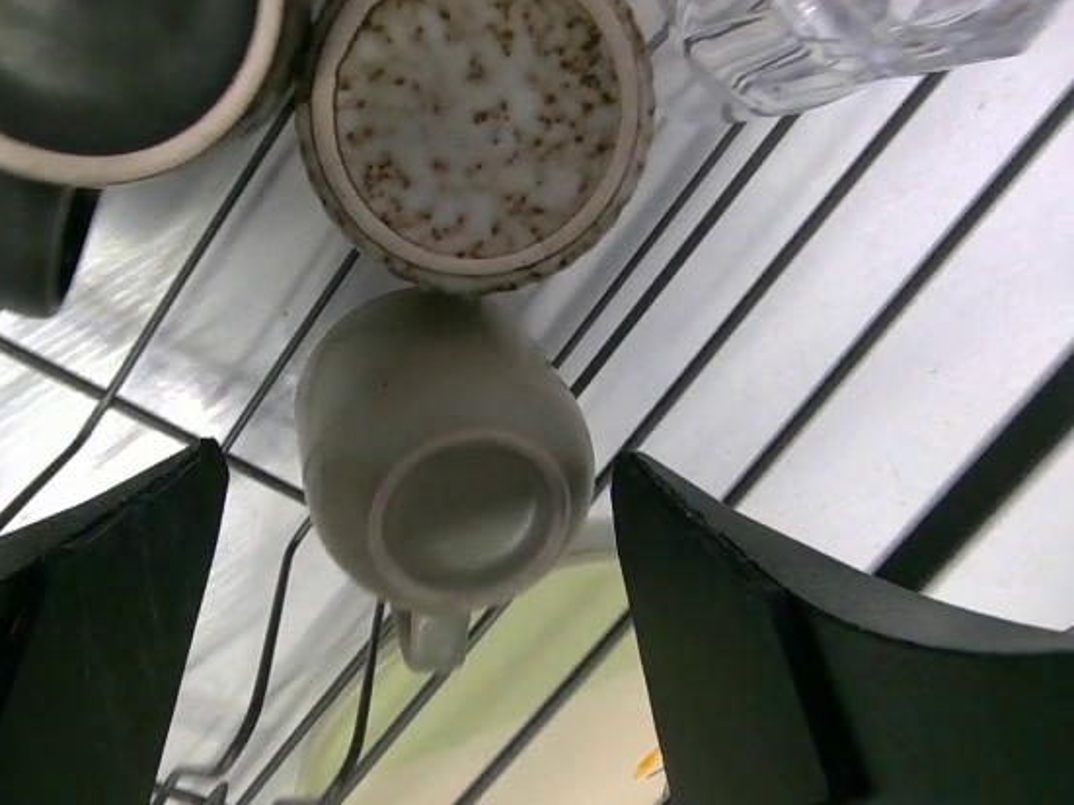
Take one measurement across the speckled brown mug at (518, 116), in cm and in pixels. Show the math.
True span ≈ 6.1 cm
Opposite edges: (312, 60), (648, 152)
Apparent span = √((648 − 312)² + (152 − 60)²) = 348 px
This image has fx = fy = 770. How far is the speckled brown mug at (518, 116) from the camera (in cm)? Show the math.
Distance = focal length × true span ÷ apparent span = 770 × 6.1 ÷ 348 = 13.5 cm
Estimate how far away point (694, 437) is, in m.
0.251
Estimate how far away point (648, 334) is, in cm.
23.2
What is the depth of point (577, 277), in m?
0.219
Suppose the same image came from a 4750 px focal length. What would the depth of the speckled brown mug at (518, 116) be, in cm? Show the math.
Distance = focal length × true span ÷ apparent span = 4750 × 6.1 ÷ 348 = 83.3 cm
